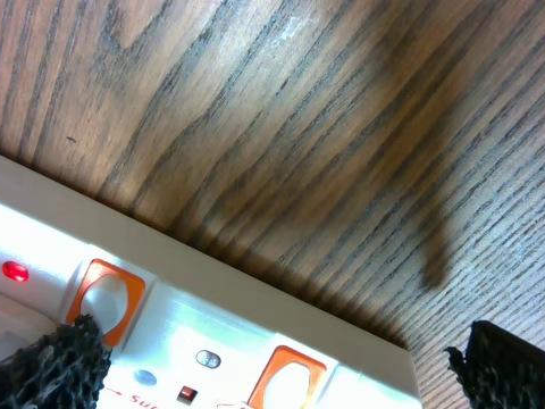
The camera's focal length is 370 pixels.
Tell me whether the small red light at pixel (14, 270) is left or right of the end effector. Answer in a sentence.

The side of the gripper that the small red light at pixel (14, 270) is on is the left.

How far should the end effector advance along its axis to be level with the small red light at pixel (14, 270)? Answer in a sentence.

In the pointing direction, the distance still to close between the jaws and the small red light at pixel (14, 270) is 0.6 centimetres.

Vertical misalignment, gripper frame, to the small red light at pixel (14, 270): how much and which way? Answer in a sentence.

The vertical component of the small red light at pixel (14, 270)'s offset from the gripper axis, in the wrist image, is 1.6 centimetres up.

